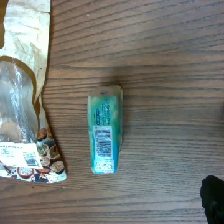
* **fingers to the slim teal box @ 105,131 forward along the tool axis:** 8.0 cm.
